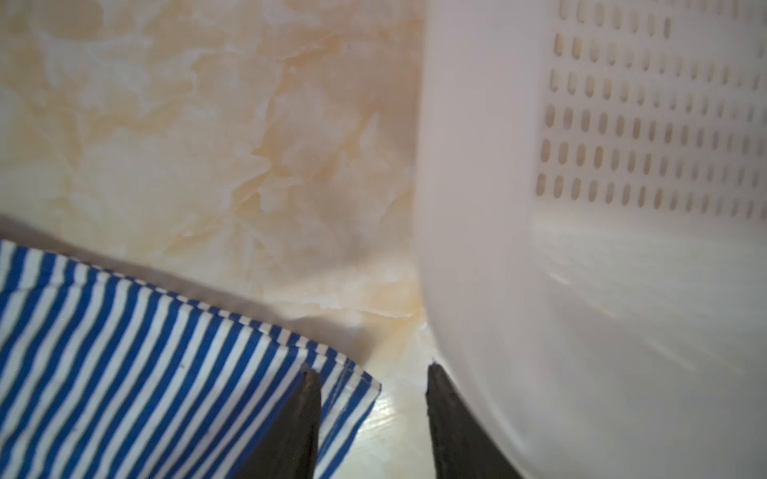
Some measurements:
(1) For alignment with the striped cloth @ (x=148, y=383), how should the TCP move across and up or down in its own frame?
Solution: 0.108 meters left, then 0.028 meters down
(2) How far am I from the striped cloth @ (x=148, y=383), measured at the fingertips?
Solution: approximately 0.113 meters
